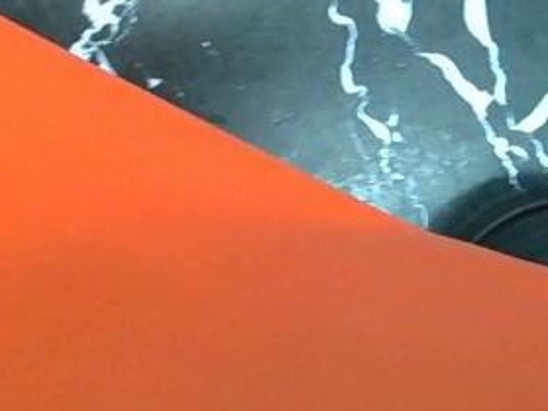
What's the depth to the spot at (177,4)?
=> 28.9 cm.
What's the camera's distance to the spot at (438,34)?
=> 30.0 cm.
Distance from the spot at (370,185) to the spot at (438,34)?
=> 5.7 cm.
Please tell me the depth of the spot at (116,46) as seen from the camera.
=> 29.0 cm.
